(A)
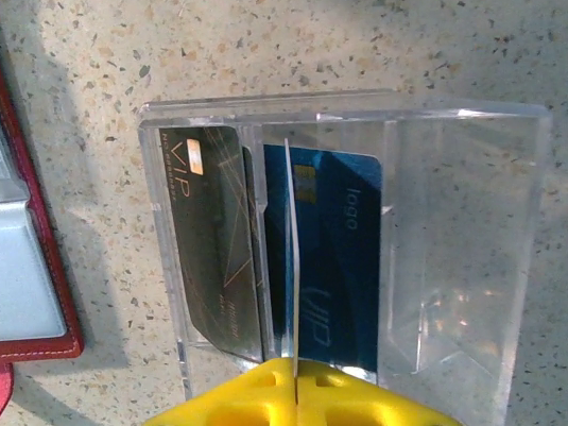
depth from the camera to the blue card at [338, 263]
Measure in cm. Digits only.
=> 12.2
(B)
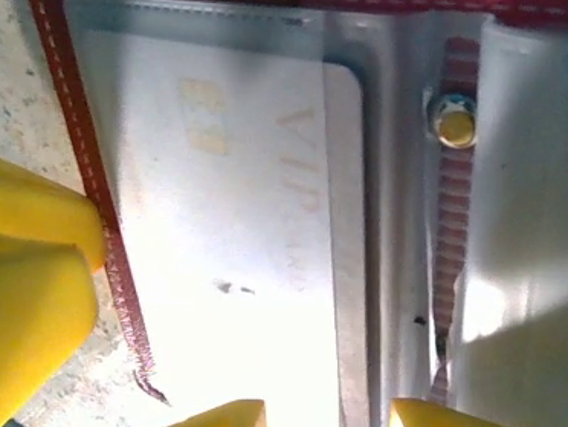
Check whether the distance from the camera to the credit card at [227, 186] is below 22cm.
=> Yep.
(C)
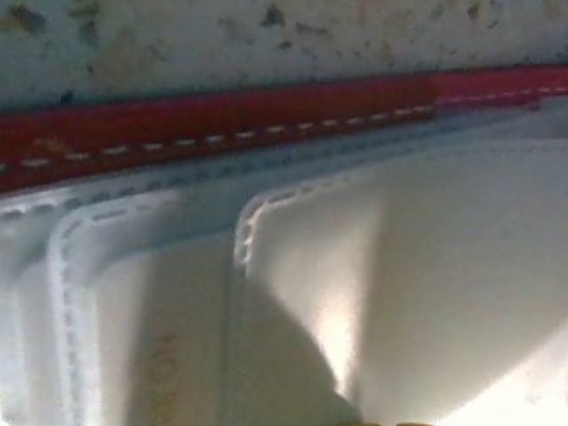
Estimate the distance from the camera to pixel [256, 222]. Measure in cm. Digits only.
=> 6.7
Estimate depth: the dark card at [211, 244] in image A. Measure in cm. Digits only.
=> 13.9
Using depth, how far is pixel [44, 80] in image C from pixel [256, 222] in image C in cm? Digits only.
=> 2.3
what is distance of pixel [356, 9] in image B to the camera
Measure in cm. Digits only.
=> 7.0
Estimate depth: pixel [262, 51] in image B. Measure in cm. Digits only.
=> 7.9
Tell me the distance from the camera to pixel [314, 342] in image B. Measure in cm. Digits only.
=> 10.1
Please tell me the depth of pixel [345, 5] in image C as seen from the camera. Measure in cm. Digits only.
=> 6.4
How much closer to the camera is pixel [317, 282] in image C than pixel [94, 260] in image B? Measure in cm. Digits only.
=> 5.4
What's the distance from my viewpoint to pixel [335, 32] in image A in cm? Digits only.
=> 14.5
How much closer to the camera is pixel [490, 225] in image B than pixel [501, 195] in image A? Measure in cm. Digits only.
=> 8.7
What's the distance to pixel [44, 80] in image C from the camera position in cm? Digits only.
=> 5.5
